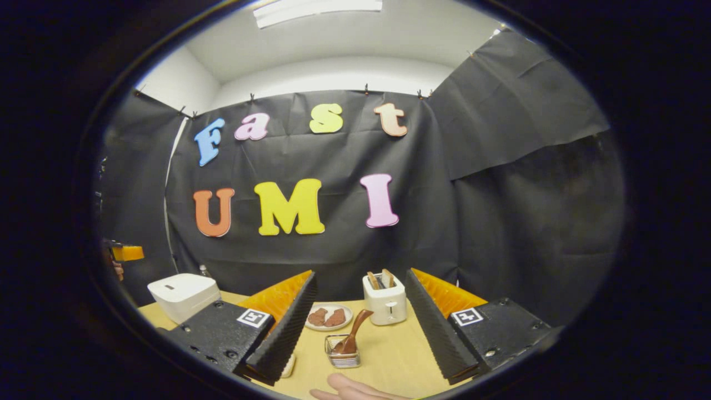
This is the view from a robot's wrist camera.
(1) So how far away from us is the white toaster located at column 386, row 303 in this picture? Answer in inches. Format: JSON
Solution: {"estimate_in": 18.4}
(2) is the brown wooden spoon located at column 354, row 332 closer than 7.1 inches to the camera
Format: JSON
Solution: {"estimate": false}
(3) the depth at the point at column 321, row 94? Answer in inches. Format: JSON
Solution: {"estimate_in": 39.3}
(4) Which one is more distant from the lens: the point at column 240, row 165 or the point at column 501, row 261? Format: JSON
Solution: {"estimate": "point at column 240, row 165"}
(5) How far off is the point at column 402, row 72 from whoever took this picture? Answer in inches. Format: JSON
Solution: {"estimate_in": 46.1}
